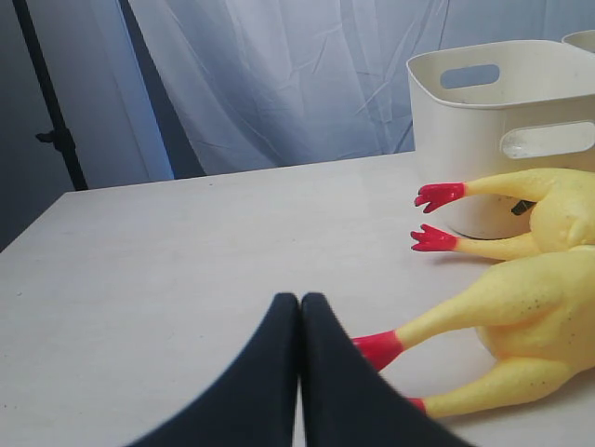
Q: Robot, is the rubber chicken seen at [530, 307] under 50 cm from your finger tips?
A: Yes
